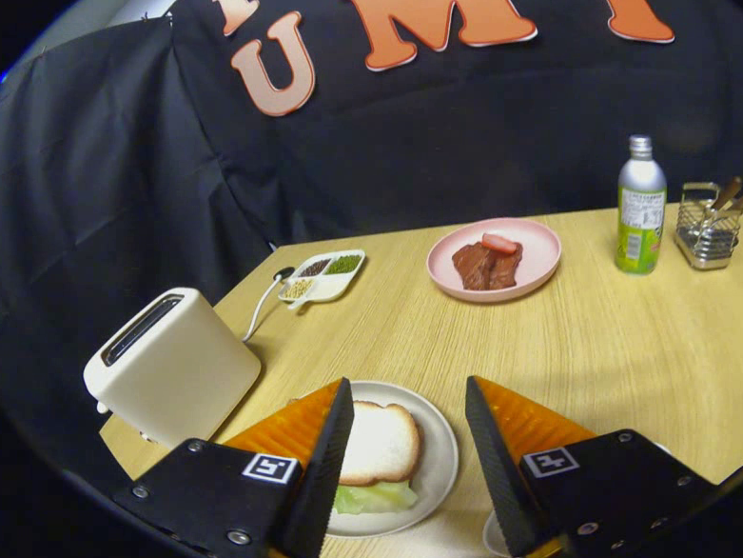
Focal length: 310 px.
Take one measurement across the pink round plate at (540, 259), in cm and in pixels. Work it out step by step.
True size ~ 20.3 cm
Edges: (428, 269), (561, 251)
Size in the image = sqrt((561 - 428)**2 + (269 - 251)**2) = 134 px
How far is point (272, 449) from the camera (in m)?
0.077
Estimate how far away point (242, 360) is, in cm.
34.5
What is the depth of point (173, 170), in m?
0.796
